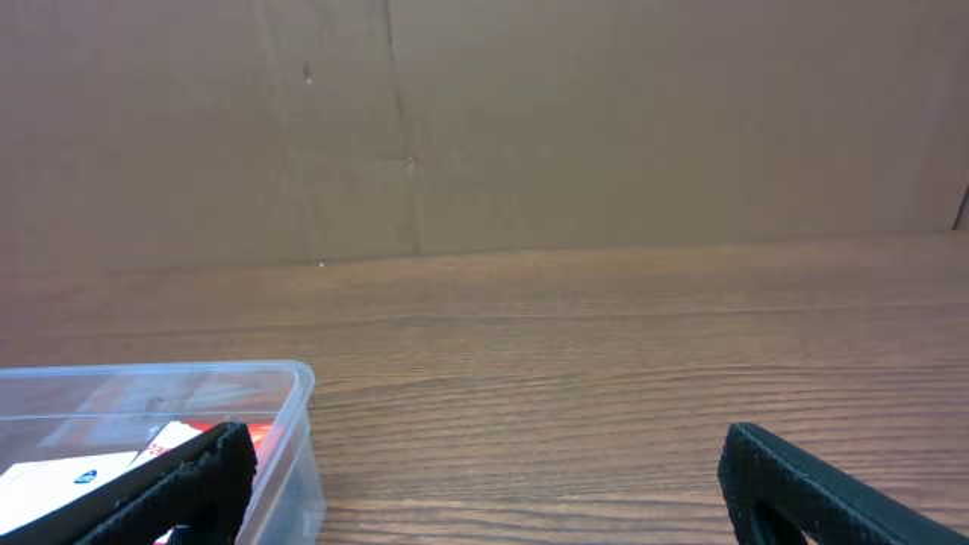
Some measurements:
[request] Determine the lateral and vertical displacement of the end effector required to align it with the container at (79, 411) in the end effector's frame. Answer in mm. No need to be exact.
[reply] 246 mm left / 131 mm down
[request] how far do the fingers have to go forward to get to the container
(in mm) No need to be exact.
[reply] 161 mm
